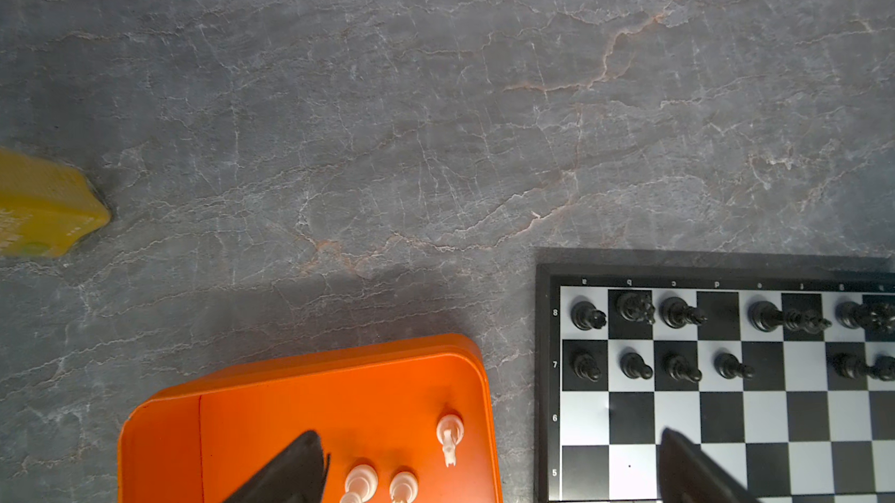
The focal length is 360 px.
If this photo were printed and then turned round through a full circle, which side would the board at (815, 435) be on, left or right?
Right.
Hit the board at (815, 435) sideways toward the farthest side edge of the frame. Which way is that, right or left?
Left.
